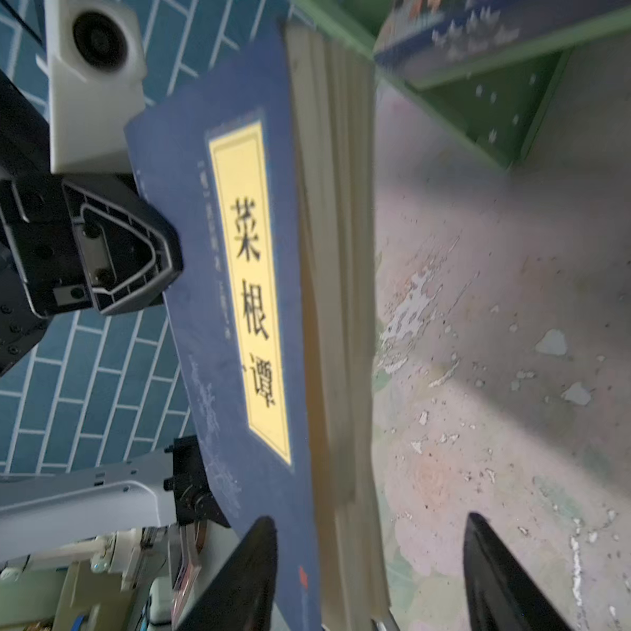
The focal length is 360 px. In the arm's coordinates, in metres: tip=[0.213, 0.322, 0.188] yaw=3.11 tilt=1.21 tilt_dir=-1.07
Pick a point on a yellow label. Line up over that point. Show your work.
Yellow label: at (236, 150)
Spot straight below the gripper: (627, 527)
Offset right in the image ≈ 0.020 m (measured in the arm's xy plane; from this camera angle, the point appears left of the landing spot)
Offset up in the image ≈ 0.080 m
Image right, in the arm's axes = (cos(yaw), sin(yaw)) = (cos(3.11), sin(3.11)) = (-1.000, 0.032)
Image up, in the arm's axes = (-sin(yaw), cos(yaw)) = (-0.032, -1.000)
Move = offset right × image right + offset up × image up = 0.020 × (-1.000, 0.032) + 0.080 × (-0.032, -1.000) = (-0.023, -0.079) m
New position = tip + move = (0.213, 0.322) + (-0.023, -0.079) = (0.190, 0.243) m
Distance to move = √((-0.023)² + (-0.079)²) = 0.082 m
Lined up before moving (within 0.02 m)? 0.082 ≥ 0.02, so no
